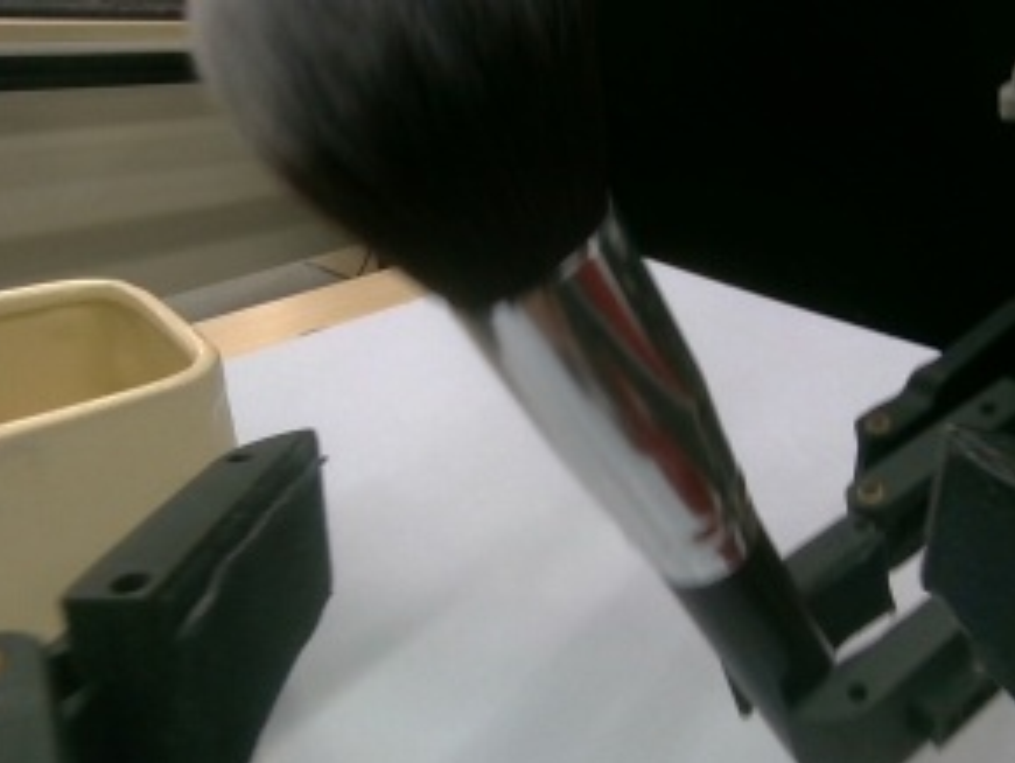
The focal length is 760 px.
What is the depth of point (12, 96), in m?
1.17
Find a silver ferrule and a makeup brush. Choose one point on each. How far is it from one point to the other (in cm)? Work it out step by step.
Silver ferrule: at (582, 341), depth ≈ 7.8 cm
Makeup brush: at (414, 106), depth ≈ 5.9 cm
Difference in the image plane ≈ 2.1 cm
Depth difference = 7.8 - 5.9 = 1.9 cm
Straight-line distance = √(difference in the image plane² + depth difference²) = √(2.1² + 1.9²) = 2.8 cm
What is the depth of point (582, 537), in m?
0.31
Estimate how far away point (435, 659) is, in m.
0.25
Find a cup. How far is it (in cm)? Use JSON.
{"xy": [40, 393], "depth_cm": 22.3}
